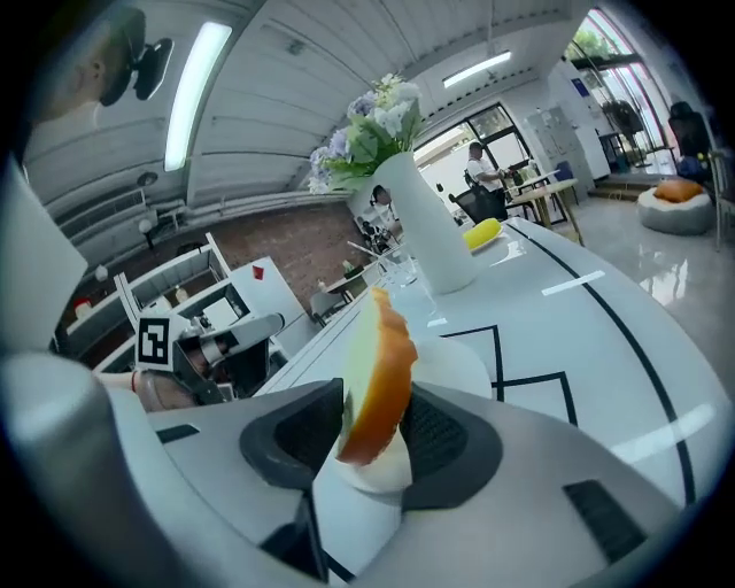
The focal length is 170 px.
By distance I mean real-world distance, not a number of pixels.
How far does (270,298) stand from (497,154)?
522.8 centimetres

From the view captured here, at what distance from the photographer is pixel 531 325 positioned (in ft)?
0.44

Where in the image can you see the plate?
(462, 362)

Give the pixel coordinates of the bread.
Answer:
(379, 357)

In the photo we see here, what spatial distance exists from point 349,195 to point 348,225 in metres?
0.91

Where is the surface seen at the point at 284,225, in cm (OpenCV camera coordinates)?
(-164.5, -133.4, 296.5)

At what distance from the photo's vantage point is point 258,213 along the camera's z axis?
2.62 m

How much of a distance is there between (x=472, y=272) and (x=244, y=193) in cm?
359.1

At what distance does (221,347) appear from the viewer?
0.16 m

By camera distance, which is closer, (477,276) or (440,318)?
(440,318)

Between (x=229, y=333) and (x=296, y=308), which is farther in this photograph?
(x=296, y=308)

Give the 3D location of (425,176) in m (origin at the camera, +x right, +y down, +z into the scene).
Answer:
(1.351, -2.956, 3.685)

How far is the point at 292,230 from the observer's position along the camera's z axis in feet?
10.12

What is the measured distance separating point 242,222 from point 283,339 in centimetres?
211.0

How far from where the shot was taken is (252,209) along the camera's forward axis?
2320 mm

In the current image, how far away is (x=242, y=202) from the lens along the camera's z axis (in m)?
2.03

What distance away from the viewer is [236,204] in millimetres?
1947

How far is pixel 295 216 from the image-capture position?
3220mm

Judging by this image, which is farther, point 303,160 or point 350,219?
point 350,219
